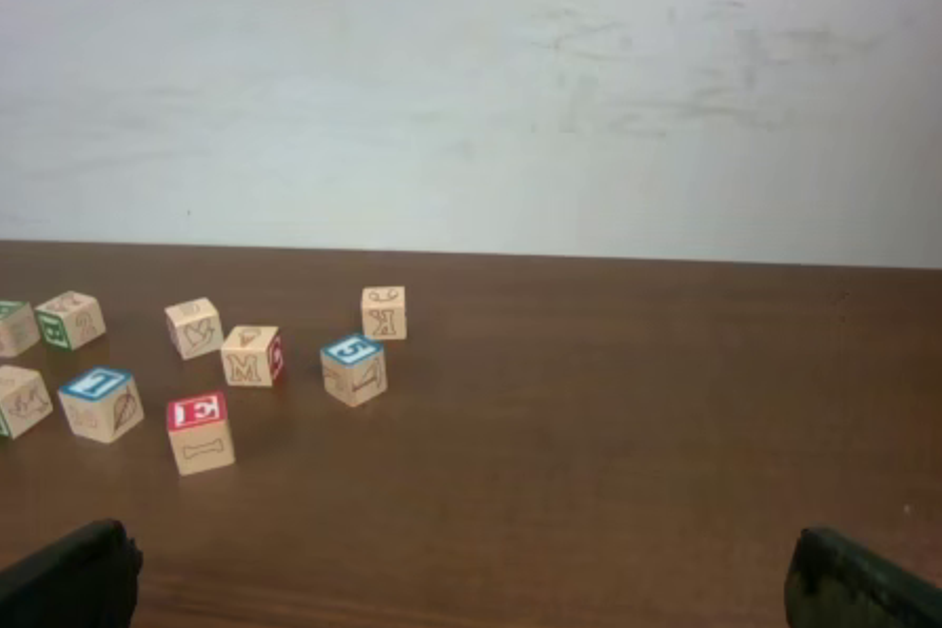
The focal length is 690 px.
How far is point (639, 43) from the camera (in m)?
0.538
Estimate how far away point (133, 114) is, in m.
0.615
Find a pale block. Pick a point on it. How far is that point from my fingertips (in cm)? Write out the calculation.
Where the fingertips would meet: pixel (456, 558), depth ≈ 9.5 cm
Pale block: pixel (100, 397), depth ≈ 39.1 cm
Ahead = object depth − fingertip depth = 39.1 − 9.5 = 29.6 cm
Right of the fingertips ≈ -20.5 cm
Down from the fingertips ≈ 1.7 cm
Total distance = √(ahead² + right² + down²) = √(29.6² + (-20.5)² + 1.7²) = 36.0 cm
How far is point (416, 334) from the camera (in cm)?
50.9
